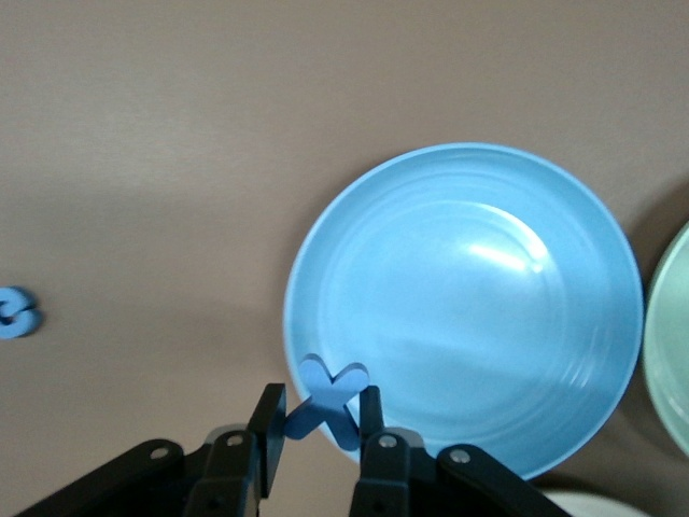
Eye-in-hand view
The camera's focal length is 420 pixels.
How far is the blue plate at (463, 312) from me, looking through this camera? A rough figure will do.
25 cm
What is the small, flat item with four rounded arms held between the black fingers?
A blue letter X
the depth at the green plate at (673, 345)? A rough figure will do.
24 cm
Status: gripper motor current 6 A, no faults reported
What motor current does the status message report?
6 A
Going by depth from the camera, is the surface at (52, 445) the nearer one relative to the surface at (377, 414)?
No
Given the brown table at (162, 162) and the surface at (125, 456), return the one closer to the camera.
The surface at (125, 456)
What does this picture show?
A black gripper holds a blue X-shaped piece by the edge of a round blue plate on a plain tan surface.
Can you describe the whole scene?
A black two-fingered gripper reaches in from the bottom, holding a blue X-shaped piece beside a shiny blue plate. Part of a pale green plate shows at the right edge, and a whitish rounded object peeks in at the bottom right. Another small blue curved piece lies at the left on the tan surface.
